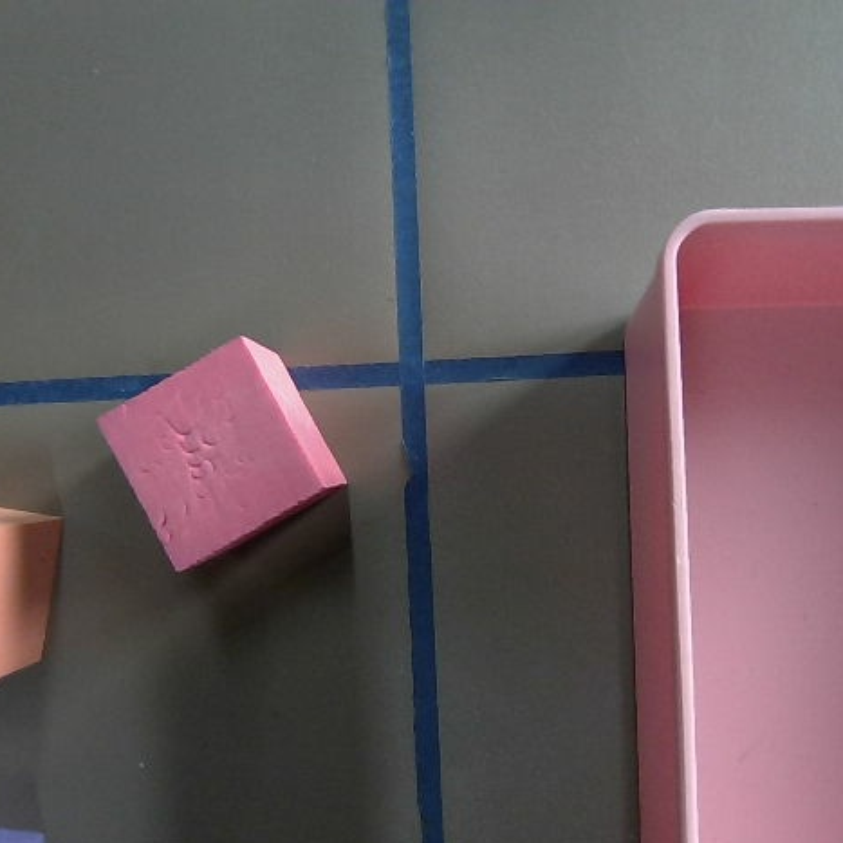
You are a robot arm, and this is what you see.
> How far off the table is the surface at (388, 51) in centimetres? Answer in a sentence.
Measured up from the table, the surface at (388, 51) is at 0.0 centimetres.
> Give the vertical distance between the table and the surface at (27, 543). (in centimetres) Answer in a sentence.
Measured up from the table, the surface at (27, 543) is at 2.7 centimetres.
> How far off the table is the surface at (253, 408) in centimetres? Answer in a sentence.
Measured up from the table, the surface at (253, 408) is at 5.8 centimetres.
